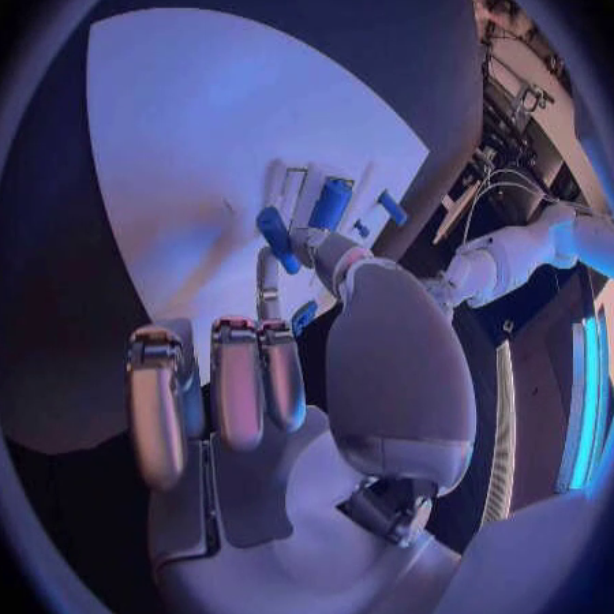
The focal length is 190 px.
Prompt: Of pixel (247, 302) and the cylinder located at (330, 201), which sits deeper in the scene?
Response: pixel (247, 302)

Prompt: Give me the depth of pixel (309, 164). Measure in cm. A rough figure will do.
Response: 13 cm

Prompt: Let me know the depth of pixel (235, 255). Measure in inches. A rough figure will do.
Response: 6 in

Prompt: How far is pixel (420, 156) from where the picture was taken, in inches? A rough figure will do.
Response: 9 in

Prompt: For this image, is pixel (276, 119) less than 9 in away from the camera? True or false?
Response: true

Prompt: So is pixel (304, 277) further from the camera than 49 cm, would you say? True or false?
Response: false

